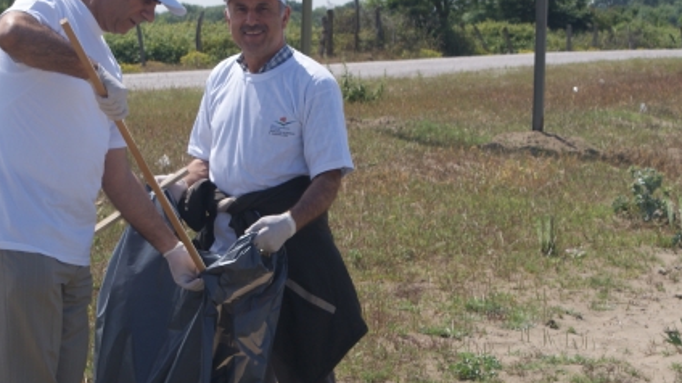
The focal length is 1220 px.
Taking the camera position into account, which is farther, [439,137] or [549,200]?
[439,137]

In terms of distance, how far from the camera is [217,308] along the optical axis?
3856 mm

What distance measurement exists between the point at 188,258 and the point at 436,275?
414 cm

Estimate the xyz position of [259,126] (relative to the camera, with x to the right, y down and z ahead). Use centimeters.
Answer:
(-27, -22, 408)

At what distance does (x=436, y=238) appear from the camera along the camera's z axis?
8.56m

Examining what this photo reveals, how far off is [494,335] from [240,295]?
10.3 feet

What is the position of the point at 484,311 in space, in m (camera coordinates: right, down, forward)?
(0.84, 0.70, 7.15)

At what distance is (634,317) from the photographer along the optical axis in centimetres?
728

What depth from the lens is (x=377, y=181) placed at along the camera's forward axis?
410 inches

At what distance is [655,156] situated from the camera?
1254cm

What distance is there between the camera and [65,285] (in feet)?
12.4

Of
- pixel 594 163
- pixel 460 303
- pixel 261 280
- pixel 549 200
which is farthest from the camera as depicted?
pixel 594 163

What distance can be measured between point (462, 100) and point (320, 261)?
14.0 m

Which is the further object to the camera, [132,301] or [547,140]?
[547,140]

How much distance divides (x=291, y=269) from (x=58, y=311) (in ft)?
2.62

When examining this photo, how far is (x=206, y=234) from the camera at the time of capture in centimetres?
425

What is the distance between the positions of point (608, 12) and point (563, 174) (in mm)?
54623

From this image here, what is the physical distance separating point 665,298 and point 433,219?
196 cm

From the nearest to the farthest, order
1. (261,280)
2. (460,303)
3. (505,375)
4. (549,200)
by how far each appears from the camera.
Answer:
(261,280)
(505,375)
(460,303)
(549,200)

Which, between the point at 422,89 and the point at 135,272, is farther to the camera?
the point at 422,89

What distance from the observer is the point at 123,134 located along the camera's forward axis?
148 inches

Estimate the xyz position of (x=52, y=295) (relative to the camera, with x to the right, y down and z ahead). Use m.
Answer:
(-0.86, 0.31, 3.63)

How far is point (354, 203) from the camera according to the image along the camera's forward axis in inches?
375
